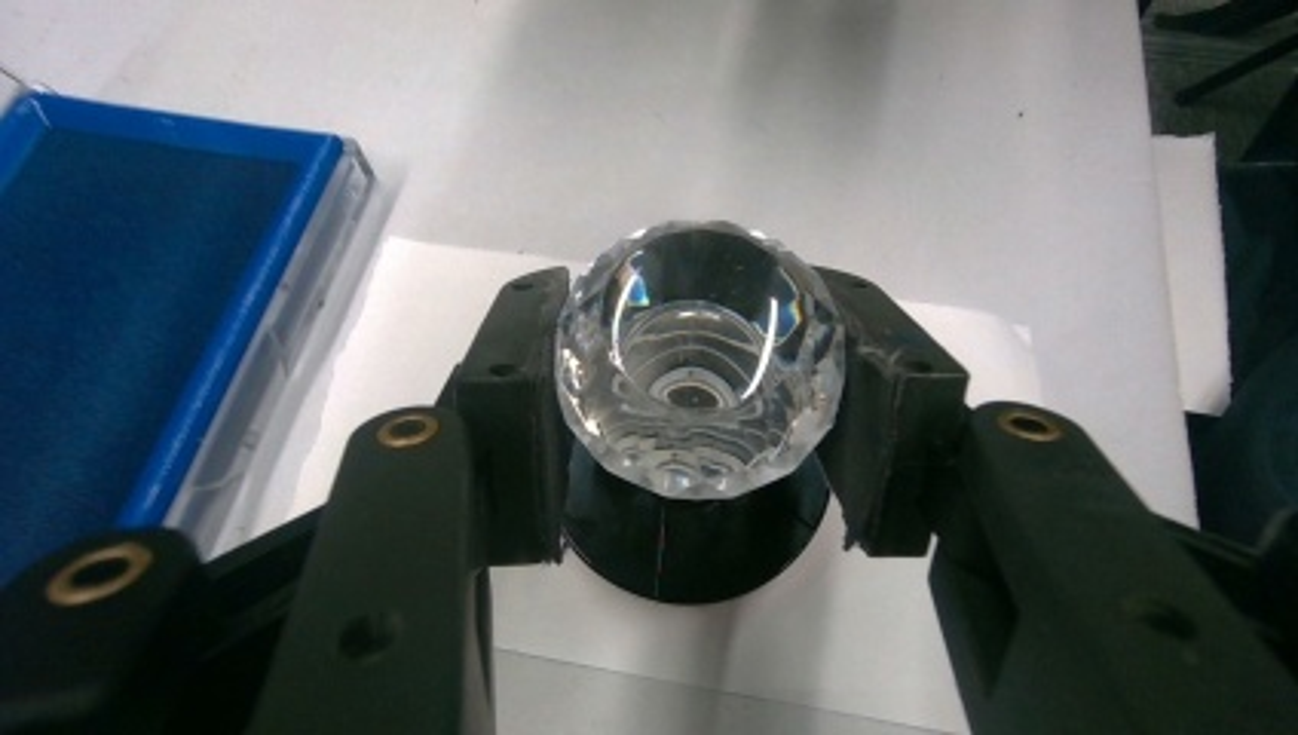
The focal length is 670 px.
[request] Judging by the image, how wide do you think the crystal ball is (cm)? No need to be exact. Return JSON.
[reply] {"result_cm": 4}
[request] From the camera, how far is the crystal ball (cm)? No need to be exact. Return JSON.
[reply] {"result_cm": 9}
